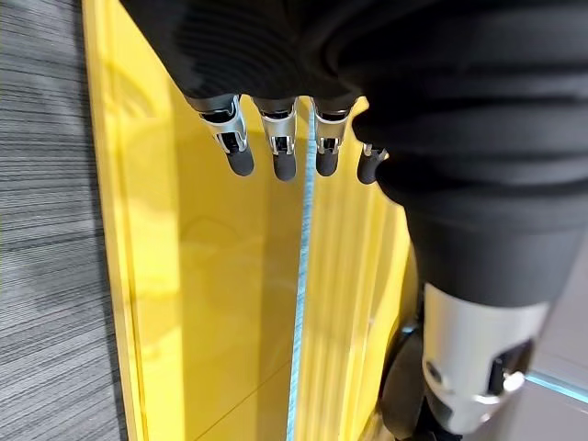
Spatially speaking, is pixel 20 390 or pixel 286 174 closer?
pixel 286 174

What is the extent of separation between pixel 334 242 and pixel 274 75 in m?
0.11

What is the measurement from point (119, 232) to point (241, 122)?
292 millimetres

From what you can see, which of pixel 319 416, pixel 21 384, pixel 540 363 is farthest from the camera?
pixel 540 363

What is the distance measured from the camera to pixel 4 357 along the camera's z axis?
41.1 cm

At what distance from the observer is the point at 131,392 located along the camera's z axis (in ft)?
1.32

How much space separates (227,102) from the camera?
4.21 inches

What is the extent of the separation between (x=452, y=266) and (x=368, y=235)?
0.10m

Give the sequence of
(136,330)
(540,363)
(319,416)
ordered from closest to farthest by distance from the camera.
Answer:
(319,416)
(136,330)
(540,363)

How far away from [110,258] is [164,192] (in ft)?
0.35

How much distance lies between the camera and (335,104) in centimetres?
11.4

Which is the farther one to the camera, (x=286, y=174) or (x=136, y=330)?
(x=136, y=330)

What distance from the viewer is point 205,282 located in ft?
1.51

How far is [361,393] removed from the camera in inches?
8.22

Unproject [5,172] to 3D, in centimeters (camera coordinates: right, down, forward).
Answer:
(-39.1, -8.5, 37.7)

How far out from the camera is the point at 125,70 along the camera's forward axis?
0.32 meters

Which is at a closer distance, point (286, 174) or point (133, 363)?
point (286, 174)

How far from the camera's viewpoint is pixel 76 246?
45.8 cm

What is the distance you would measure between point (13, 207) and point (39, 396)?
0.992 ft

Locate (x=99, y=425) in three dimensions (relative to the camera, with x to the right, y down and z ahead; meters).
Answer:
(-0.377, 0.355, 0.538)

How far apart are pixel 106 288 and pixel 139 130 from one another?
0.31 m

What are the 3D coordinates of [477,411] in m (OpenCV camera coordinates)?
(0.052, 0.051, 0.084)

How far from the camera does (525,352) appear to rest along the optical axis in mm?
69
